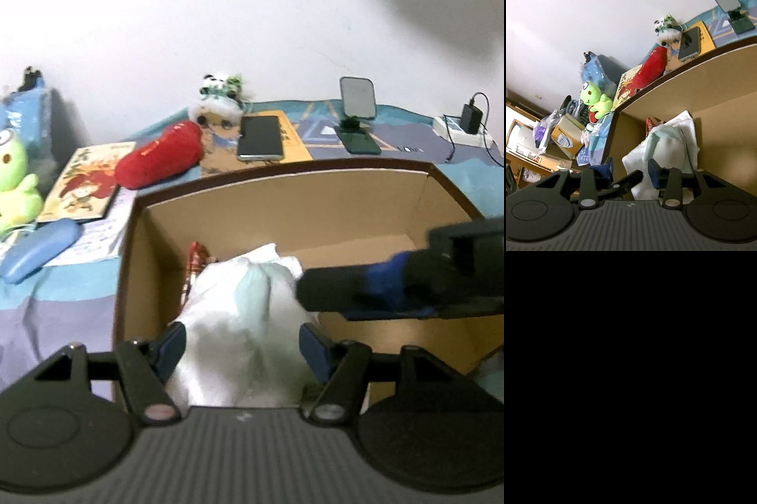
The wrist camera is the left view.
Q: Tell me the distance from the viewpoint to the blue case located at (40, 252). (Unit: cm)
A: roughly 34.0 centimetres
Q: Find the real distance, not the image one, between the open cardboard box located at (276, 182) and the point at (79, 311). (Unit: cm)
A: roughly 27.4 centimetres
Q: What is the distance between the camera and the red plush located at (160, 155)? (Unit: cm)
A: roughly 41.7 centimetres
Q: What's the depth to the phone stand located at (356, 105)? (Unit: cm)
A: roughly 45.7 centimetres
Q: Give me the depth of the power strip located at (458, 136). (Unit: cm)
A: roughly 50.4 centimetres
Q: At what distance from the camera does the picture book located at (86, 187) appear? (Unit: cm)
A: roughly 43.2 centimetres
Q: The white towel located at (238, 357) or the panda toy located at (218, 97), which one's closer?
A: the white towel
